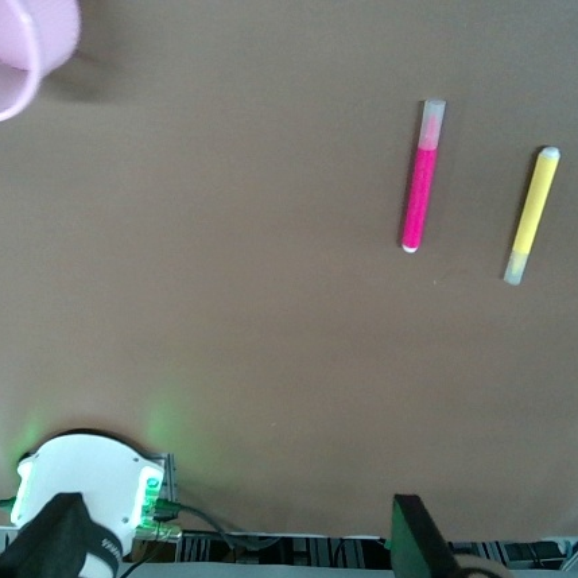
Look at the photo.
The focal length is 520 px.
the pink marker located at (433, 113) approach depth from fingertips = 0.26 meters
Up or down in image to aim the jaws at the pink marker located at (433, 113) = up
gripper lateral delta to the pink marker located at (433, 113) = 0.14 meters right
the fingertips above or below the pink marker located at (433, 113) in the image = below
